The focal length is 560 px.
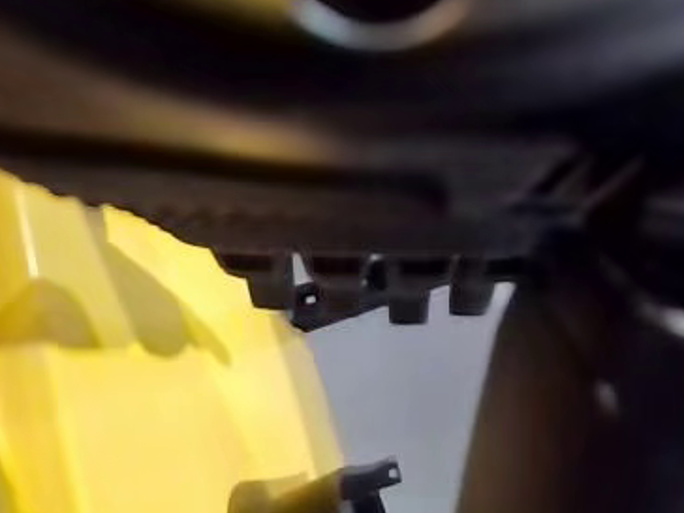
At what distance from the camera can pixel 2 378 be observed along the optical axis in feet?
0.397

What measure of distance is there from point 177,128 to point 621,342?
4.3 cm

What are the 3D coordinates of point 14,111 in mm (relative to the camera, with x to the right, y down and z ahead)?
(-28, -12, 54)

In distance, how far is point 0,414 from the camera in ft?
0.382

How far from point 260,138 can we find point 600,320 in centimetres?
3.5

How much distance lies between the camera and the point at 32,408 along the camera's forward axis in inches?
4.72

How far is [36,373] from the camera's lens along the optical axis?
12.4 centimetres

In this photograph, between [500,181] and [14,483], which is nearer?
[500,181]

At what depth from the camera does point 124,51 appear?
0.163 feet

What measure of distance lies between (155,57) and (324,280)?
5.5 cm

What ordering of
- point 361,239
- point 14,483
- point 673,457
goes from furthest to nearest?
point 14,483 → point 361,239 → point 673,457

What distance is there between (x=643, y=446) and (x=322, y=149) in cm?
3.8

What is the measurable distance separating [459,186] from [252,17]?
23 mm

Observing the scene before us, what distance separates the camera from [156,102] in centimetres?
5.2

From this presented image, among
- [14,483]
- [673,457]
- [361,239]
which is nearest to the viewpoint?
[673,457]

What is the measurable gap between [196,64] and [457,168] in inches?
0.92

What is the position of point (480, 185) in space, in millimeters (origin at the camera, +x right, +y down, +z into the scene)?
(13, -7, 55)

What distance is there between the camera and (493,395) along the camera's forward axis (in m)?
0.063

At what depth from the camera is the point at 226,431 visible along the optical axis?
0.223 metres

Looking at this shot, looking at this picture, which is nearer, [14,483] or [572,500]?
[572,500]

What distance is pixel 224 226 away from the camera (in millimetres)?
68

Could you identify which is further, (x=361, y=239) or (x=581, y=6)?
(x=361, y=239)

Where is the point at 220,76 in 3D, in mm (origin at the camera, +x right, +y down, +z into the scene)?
(-10, -14, 50)
